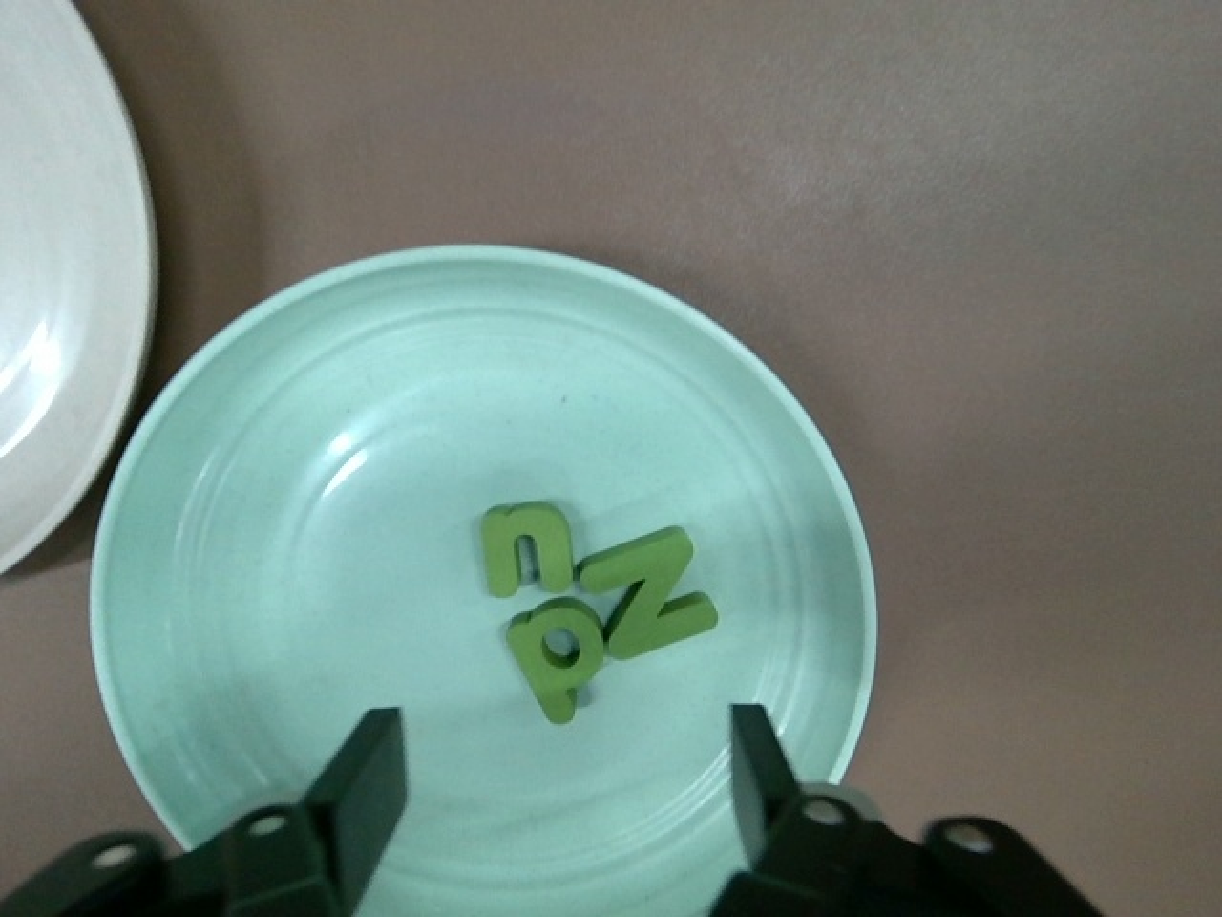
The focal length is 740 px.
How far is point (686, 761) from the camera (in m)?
0.213
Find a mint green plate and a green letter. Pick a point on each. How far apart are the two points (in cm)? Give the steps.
Mint green plate: at (291, 562), depth ≈ 20.5 cm
Green letter: at (646, 621), depth ≈ 20.2 cm
Gap across the image ≈ 10.0 cm
Depth gap = 20.5 - 20.2 = 0.3 cm
Distance = √(gap across the image² + depth gap²) = √(10.0² + 0.3²) = 10.0 cm
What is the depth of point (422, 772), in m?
0.217
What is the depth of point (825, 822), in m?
0.107
